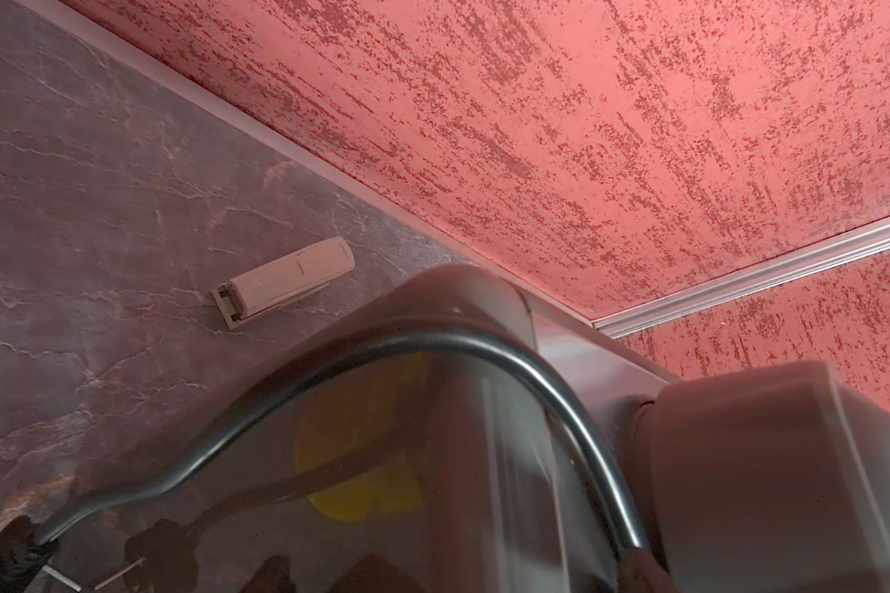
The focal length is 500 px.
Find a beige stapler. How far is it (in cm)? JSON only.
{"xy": [285, 282], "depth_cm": 35.0}
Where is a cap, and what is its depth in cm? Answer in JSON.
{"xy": [825, 547], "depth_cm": 8.8}
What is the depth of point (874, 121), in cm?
52.2
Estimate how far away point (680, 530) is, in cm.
9.9
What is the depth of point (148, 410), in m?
0.293
